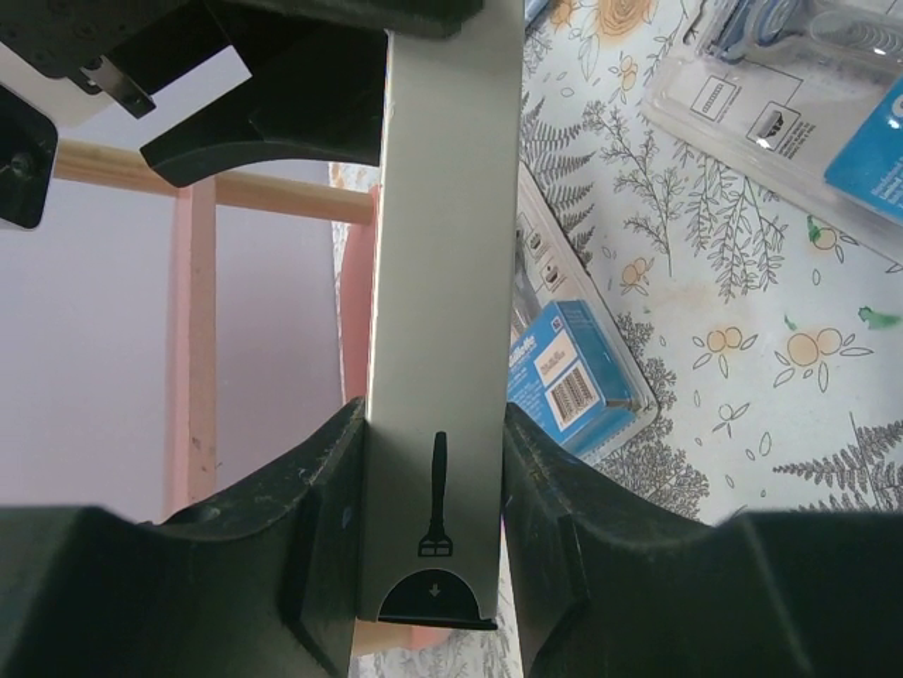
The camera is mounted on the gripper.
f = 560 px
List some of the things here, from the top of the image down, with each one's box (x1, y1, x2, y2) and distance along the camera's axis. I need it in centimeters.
blue blister pack: [825, 79, 903, 222]; 17.8 cm
wooden chair: [55, 141, 449, 655]; 31.2 cm
blue blister pack: [508, 301, 636, 456]; 29.8 cm

